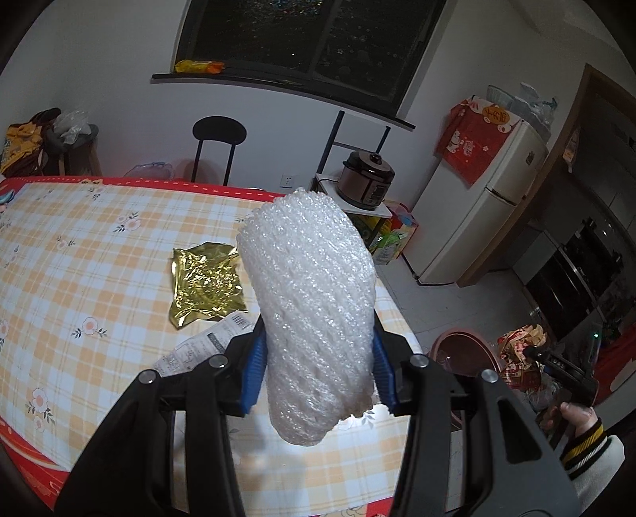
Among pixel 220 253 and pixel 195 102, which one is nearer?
pixel 220 253

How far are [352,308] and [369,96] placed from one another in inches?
65.17

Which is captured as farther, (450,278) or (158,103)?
(450,278)

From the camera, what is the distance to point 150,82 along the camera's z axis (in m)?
0.76

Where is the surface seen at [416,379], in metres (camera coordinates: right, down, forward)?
(0.032, 0.041, 0.068)

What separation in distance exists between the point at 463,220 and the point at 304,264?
5.099ft

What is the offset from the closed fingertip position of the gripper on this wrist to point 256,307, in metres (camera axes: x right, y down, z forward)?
(-0.094, 0.045, 0.231)

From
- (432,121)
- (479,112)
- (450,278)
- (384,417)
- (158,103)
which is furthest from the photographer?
(450,278)

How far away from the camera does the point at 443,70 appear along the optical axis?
1.09 m

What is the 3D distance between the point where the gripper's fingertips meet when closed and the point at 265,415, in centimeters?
21.2

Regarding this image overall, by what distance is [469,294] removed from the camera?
184.1 cm

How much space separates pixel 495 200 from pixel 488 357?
45.25 inches

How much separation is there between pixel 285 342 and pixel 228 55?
1.43m

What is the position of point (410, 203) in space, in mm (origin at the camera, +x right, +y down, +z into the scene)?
(761, -432, 1902)

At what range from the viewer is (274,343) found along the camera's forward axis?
0.09 m

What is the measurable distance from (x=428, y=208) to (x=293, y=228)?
174.7 centimetres

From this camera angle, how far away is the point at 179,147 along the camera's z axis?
1.09 meters

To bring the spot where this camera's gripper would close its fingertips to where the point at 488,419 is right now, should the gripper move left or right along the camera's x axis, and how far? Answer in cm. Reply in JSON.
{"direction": "right", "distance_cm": 4.7}

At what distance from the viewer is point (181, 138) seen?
1062 millimetres

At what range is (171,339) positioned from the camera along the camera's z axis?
277mm

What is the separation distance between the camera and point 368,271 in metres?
0.11

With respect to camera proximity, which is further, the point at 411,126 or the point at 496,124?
the point at 411,126

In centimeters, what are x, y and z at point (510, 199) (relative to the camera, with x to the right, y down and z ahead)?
(128.9, -37.1, 123.9)

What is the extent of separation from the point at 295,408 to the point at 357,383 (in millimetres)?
27

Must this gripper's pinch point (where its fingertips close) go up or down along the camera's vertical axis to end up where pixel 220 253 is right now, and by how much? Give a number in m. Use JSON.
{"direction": "up", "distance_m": 0.037}

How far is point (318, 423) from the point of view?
0.274 feet

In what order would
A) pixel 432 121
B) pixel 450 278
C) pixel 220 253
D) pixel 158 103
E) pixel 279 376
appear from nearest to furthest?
pixel 279 376 < pixel 220 253 < pixel 158 103 < pixel 432 121 < pixel 450 278
